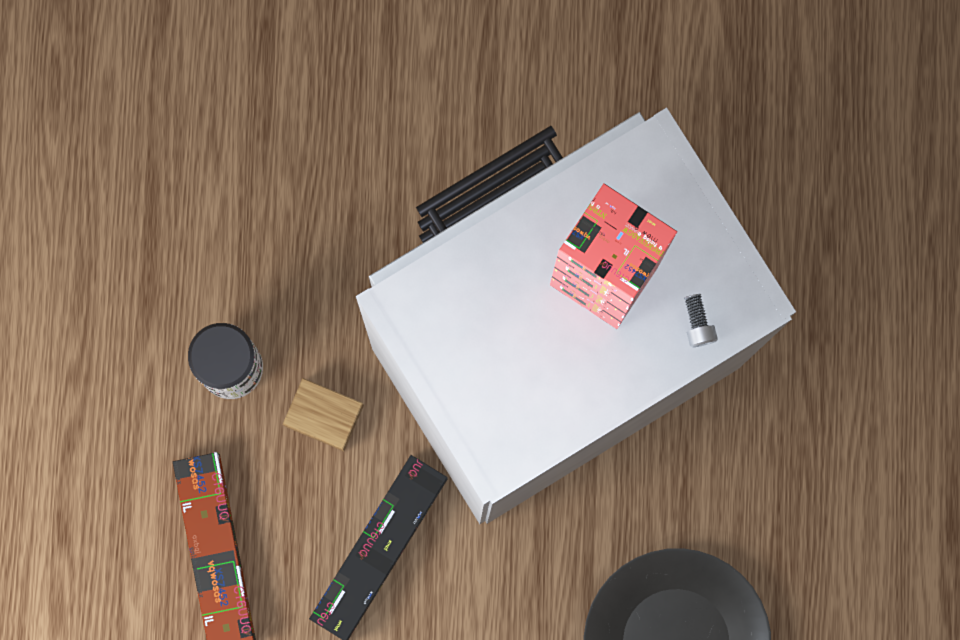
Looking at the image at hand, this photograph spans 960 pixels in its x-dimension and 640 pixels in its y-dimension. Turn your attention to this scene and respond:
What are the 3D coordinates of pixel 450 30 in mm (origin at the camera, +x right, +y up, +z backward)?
(-31, 304, -2750)

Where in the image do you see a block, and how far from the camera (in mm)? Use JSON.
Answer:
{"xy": [323, 414], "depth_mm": 2668}

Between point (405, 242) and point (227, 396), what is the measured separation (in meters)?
0.25

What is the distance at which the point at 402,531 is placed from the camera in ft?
8.69

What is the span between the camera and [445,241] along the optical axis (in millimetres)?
2297

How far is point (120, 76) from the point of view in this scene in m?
2.74

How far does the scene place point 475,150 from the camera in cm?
273.5

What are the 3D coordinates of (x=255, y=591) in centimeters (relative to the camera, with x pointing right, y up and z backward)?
(-23.0, -27.8, -268.0)

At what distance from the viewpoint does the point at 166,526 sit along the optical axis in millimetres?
2687

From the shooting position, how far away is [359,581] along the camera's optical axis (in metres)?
2.64

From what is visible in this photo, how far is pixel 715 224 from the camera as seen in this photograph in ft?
7.50

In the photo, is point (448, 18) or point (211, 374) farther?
point (448, 18)

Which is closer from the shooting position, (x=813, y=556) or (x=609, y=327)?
(x=609, y=327)

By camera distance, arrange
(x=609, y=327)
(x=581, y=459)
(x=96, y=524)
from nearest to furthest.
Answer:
1. (x=609, y=327)
2. (x=581, y=459)
3. (x=96, y=524)

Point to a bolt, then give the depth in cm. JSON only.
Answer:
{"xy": [699, 323], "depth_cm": 225.5}

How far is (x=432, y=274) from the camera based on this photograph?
2278mm

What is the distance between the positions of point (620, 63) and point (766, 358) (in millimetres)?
345

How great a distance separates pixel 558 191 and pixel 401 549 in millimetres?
519

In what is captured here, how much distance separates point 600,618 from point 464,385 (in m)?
0.49
